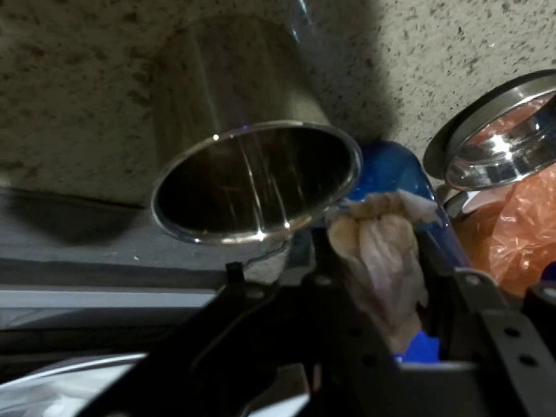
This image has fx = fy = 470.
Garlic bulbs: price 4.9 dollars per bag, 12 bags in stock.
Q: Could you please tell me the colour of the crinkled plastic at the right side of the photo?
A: Orange
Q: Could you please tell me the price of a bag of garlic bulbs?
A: A bag of garlic bulbs costs 4.9 dollars.
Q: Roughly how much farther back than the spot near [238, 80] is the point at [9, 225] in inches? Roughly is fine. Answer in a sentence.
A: The depth offset of the point at [9, 225] relative to the spot near [238, 80] is 4 in.
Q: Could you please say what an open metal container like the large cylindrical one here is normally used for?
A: Holding or storing things
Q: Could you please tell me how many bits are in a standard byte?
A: Eight bits
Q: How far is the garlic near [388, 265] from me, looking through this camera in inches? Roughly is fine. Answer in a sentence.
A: In this image, the depth of the garlic near [388, 265] is roughly 6 in.
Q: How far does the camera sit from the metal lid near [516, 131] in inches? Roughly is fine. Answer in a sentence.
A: The camera is separated from the metal lid near [516, 131] by 15 in.
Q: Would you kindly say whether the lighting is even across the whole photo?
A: No, it's uneven, with dark shadows
